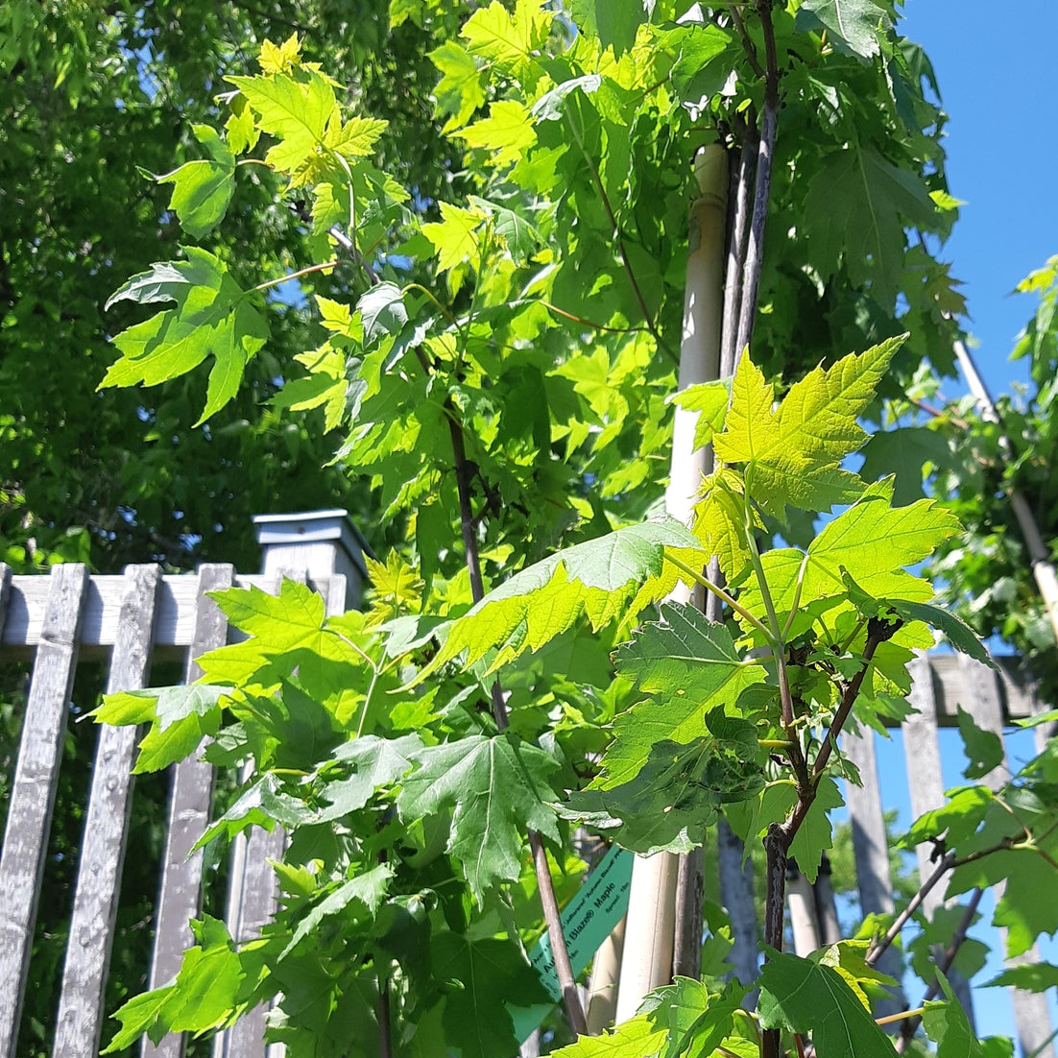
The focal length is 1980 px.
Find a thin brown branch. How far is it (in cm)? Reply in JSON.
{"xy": [504, 718], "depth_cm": 129.2}
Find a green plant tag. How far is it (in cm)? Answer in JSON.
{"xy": [581, 928], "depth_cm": 129.6}
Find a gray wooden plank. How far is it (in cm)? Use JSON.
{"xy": [996, 779], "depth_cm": 218.0}
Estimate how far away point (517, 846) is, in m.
1.233
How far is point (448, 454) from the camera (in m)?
1.470
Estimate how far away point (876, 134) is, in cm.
139.4
